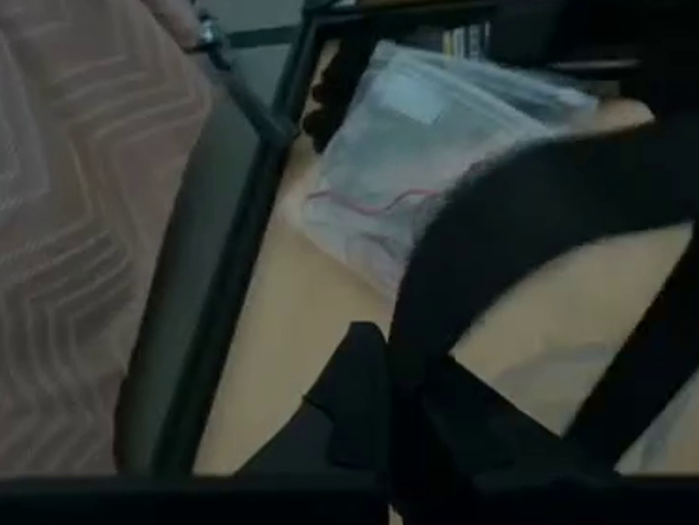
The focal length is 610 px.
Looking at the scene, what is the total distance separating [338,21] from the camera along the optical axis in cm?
50.9

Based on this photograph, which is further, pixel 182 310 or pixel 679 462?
pixel 182 310

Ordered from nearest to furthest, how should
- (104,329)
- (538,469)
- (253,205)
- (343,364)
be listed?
(538,469) → (343,364) → (253,205) → (104,329)

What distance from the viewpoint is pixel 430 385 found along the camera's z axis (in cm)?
8.2

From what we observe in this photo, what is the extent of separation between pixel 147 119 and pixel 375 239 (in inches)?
35.64

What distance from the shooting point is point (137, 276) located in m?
1.207

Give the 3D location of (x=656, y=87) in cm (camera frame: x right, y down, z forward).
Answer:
(7.9, -4.5, 15.6)

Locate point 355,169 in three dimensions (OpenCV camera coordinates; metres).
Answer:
(0.004, -0.066, 0.429)

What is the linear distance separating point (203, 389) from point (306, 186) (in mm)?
158

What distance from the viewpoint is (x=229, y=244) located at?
1.444 ft

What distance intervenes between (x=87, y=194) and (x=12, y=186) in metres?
0.151

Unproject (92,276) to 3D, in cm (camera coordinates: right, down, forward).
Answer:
(-46.6, 2.5, 109.0)

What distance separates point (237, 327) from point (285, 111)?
0.178 m

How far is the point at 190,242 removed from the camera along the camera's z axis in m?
1.340

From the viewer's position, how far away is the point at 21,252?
945 millimetres

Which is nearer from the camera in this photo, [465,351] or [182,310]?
[465,351]

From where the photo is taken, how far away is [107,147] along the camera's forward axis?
1106 mm

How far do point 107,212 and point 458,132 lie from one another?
86.9cm

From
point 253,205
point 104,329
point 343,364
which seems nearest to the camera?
point 343,364

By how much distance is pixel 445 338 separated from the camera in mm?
92

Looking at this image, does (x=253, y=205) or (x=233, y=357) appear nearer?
(x=233, y=357)

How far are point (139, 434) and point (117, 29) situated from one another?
0.759 metres

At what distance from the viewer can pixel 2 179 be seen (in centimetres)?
90.0
